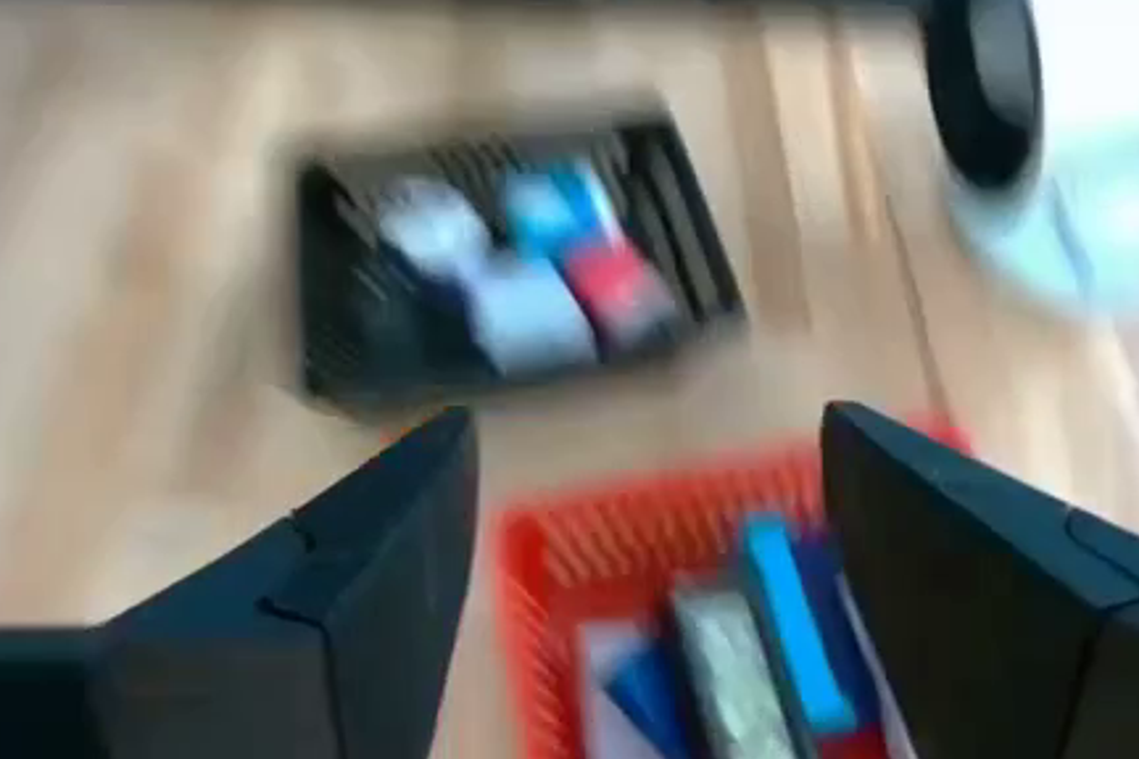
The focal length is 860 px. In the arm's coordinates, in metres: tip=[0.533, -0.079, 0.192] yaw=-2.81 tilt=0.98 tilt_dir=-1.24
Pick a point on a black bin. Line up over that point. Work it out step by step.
Black bin: pixel (512, 270)
Where the gripper would land: (621, 710)
Offset right in the picture ~ -0.039 m
Offset up in the picture ~ 0.154 m
Picture right, in the arm's axes = (cos(yaw), sin(yaw)) = (cos(-2.81), sin(-2.81)) = (-0.946, -0.326)
Picture up, in the arm's axes = (-sin(yaw), cos(yaw)) = (0.326, -0.946)
Move = offset right * picture right + offset up * picture up = -0.039 * (-0.946, -0.326) + 0.154 * (0.326, -0.946) = (0.087, -0.133) m
Goal = tip + move = (0.533, -0.079) + (0.087, -0.133) = (0.620, -0.212) m
Length of the move = sqrt(0.087**2 + (-0.133)**2) = 0.159 m
Lined up already (within 0.02 m)? 0.159 >= 0.02, so no
